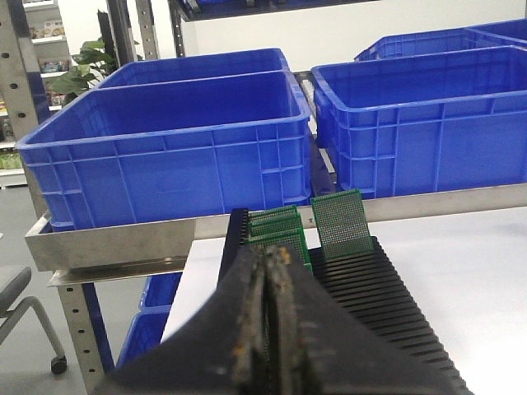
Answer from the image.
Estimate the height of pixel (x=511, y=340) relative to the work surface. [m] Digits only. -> 0.000
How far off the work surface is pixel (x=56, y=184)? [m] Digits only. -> 0.114
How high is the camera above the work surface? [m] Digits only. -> 0.274
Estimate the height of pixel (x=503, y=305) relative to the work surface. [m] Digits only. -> 0.000
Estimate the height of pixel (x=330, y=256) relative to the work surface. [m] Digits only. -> 0.032
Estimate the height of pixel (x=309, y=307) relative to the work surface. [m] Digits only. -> 0.224
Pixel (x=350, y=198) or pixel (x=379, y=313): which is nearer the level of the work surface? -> pixel (x=379, y=313)
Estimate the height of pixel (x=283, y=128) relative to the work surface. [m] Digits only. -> 0.161
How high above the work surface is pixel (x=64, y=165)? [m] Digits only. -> 0.141
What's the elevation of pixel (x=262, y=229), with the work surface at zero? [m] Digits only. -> 0.081
